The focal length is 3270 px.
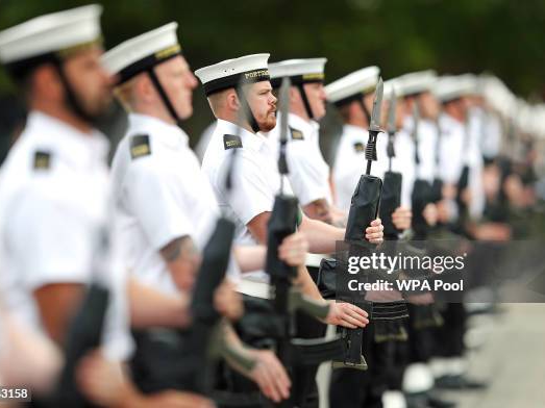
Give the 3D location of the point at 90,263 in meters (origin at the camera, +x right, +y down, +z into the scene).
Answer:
(-0.46, 0.15, 8.27)

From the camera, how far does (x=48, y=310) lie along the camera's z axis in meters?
8.31

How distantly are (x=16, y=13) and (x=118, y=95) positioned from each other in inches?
1491

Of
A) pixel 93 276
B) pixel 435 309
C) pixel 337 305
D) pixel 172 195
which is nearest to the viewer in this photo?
pixel 93 276

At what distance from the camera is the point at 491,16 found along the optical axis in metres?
64.1

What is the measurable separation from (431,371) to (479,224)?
4.15 meters

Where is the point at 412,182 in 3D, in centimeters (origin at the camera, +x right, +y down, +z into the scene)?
(83, -13, 1936)

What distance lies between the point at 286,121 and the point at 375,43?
44693mm

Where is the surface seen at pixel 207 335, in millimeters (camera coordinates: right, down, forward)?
(-187, 382, 9461)

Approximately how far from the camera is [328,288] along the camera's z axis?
545 inches

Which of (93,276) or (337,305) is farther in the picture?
(337,305)

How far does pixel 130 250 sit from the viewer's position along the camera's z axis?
10618 millimetres

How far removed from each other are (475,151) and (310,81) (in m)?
10.7

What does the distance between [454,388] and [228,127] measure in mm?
9405

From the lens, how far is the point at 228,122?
1364 cm

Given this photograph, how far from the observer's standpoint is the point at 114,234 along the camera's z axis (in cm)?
865

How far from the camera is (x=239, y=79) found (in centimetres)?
1342

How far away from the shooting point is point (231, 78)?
1348 cm

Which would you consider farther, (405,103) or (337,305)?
(405,103)

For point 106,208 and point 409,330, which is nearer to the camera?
point 106,208

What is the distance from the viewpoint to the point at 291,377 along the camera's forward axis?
1328cm

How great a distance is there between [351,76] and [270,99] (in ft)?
17.7

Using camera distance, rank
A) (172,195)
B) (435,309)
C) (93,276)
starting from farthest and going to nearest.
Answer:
1. (435,309)
2. (172,195)
3. (93,276)
